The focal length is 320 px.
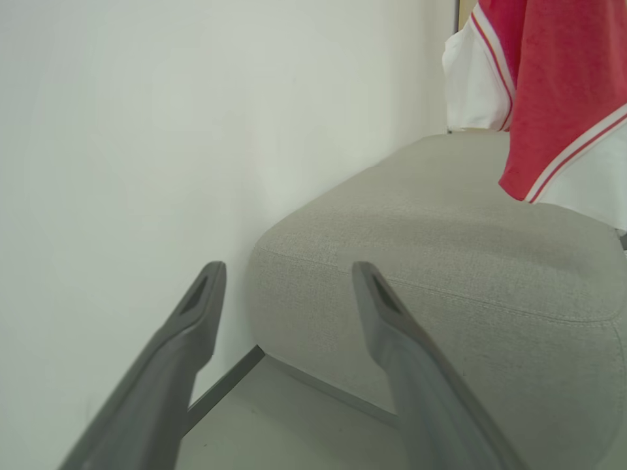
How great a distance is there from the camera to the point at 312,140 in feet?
2.32

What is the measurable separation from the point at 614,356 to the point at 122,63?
2.026 ft

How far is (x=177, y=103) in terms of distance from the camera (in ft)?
1.44

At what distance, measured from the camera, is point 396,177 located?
2.247 feet

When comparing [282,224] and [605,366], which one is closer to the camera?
[605,366]

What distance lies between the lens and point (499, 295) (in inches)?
13.84

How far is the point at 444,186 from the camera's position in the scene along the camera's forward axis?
23.34 inches

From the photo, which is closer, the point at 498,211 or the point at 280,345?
the point at 498,211

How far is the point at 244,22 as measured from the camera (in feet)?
1.63

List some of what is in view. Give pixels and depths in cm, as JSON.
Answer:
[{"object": "white wall", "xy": [40, 163], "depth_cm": 32.2}]

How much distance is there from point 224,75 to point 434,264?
1.368 feet

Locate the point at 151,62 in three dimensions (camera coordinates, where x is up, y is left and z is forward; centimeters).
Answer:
(22.6, 21.0, 39.5)

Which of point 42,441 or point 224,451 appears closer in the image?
point 42,441

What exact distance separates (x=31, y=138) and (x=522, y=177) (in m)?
0.54

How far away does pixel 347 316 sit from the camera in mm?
433

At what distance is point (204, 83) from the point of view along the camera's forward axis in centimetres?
46.4

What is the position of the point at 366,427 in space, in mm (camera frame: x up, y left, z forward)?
(-333, -92, 560)

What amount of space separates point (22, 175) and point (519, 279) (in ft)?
1.79
